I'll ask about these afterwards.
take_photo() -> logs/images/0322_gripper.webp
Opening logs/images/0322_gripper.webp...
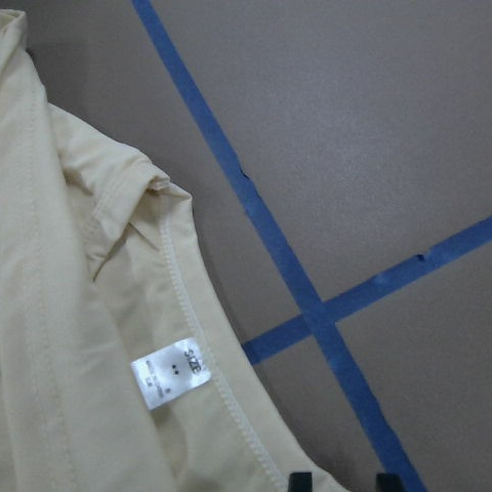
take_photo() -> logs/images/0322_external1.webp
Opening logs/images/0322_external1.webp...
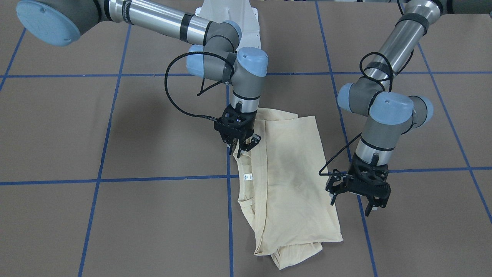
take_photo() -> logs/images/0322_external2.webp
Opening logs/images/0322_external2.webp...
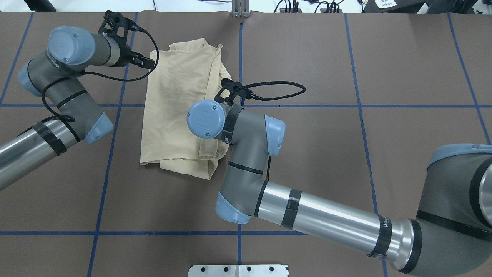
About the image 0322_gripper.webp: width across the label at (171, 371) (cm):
2.7
